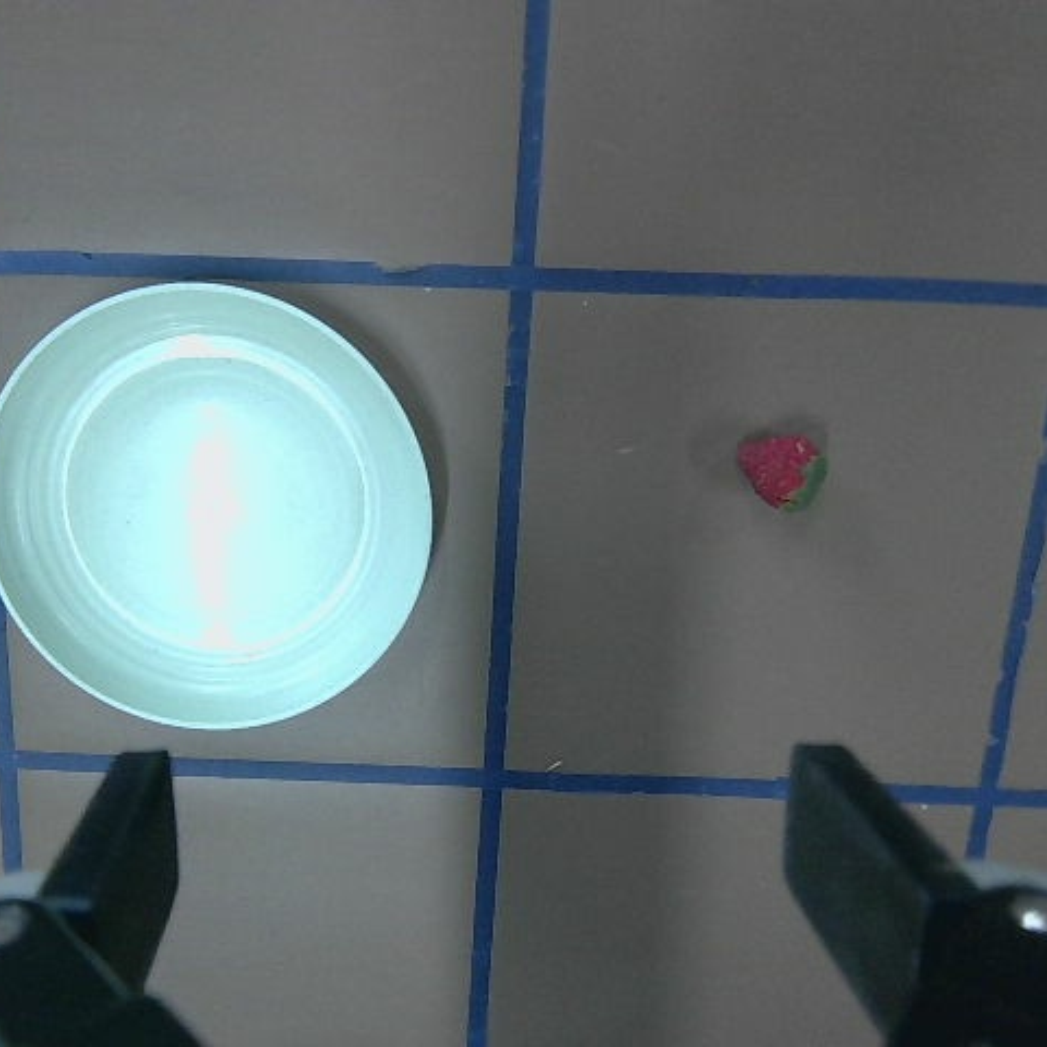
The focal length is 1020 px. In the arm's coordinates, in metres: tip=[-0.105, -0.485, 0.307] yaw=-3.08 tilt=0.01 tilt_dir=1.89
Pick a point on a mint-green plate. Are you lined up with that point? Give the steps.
Mint-green plate: at (206, 500)
Spot straight below the gripper: (444, 458)
Offset right in the picture ≈ -0.107 m
Offset up in the picture ≈ -0.016 m
Picture right, in the arm's axes = (cos(yaw), sin(yaw)) = (cos(-3.08), sin(-3.08)) = (-0.998, -0.062)
Picture up, in the arm's axes = (-sin(yaw), cos(yaw)) = (0.062, -0.998)
Move = offset right × picture right + offset up × picture up = -0.107 × (-0.998, -0.062) + (-0.016) × (0.062, -0.998) = (0.106, 0.023) m
New position = tip + move = (-0.105, -0.485) + (0.106, 0.023) = (0.001, -0.462) m
Distance to move = √(0.106² + 0.023²) = 0.108 m
Lined up (within 0.02 m)? 0.108 ≥ 0.02, so no
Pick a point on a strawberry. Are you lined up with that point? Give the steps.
Strawberry: at (784, 467)
Spot straight below the gripper: (444, 458)
Offset right in the picture ≈ 0.143 m
Offset up in the picture ≈ -0.002 m
Picture right, in the arm's axes = (cos(yaw), sin(yaw)) = (cos(-3.08), sin(-3.08)) = (-0.998, -0.062)
Picture up, in the arm's axes = (-sin(yaw), cos(yaw)) = (0.062, -0.998)
Move = offset right × picture right + offset up × picture up = 0.143 × (-0.998, -0.062) + (-0.002) × (0.062, -0.998) = (-0.143, -0.007) m
New position = tip + move = (-0.105, -0.485) + (-0.143, -0.007) = (-0.248, -0.492) m
Distance to move = √((-0.143)² + (-0.007)²) = 0.143 m
Lined up (within 0.02 m)? 0.143 ≥ 0.02, so no
